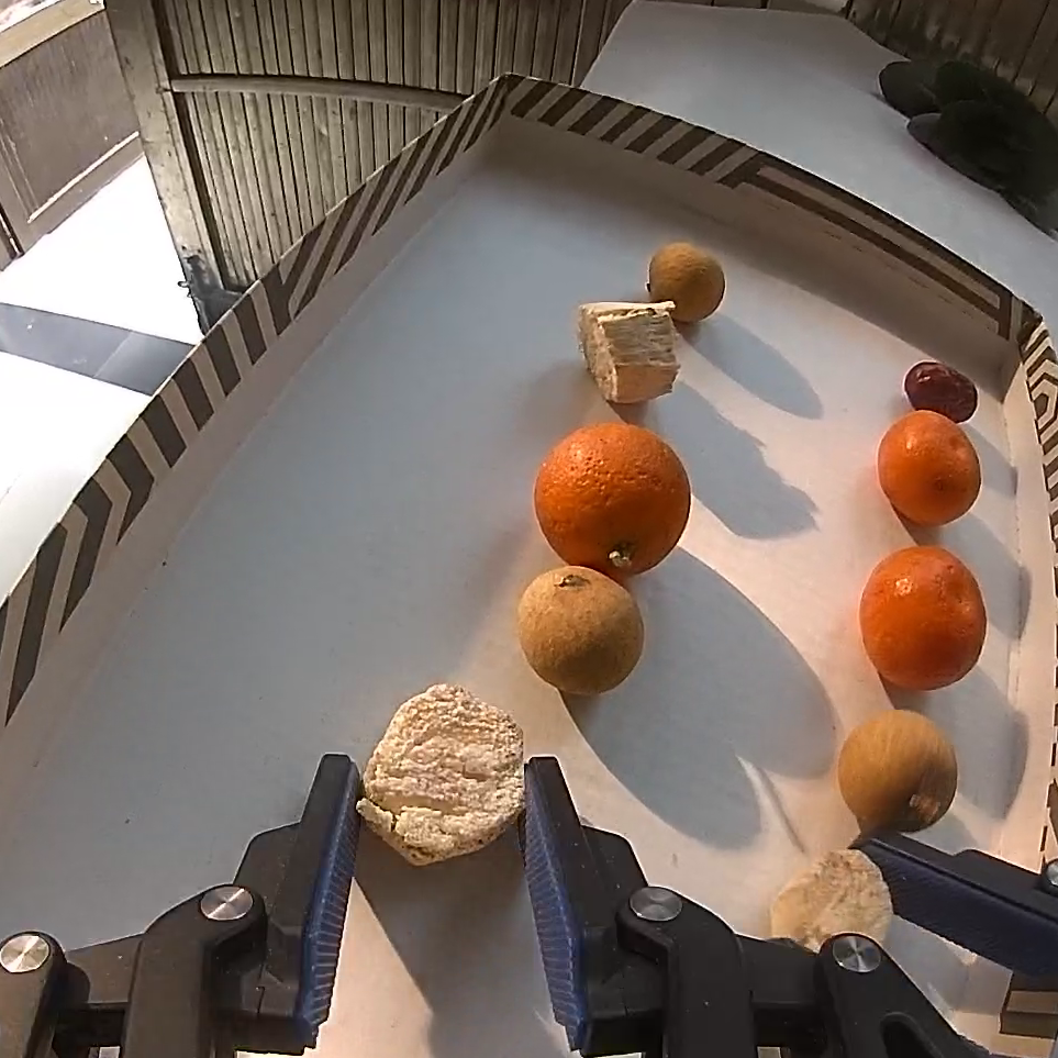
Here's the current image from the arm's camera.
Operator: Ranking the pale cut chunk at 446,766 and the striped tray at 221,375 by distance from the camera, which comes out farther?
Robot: the striped tray
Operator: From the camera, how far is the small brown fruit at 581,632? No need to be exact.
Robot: 12 centimetres
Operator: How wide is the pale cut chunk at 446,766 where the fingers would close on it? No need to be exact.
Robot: 3 centimetres
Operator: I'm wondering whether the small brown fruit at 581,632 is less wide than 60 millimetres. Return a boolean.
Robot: true
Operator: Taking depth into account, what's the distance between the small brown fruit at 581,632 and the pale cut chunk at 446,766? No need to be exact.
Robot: 3 centimetres
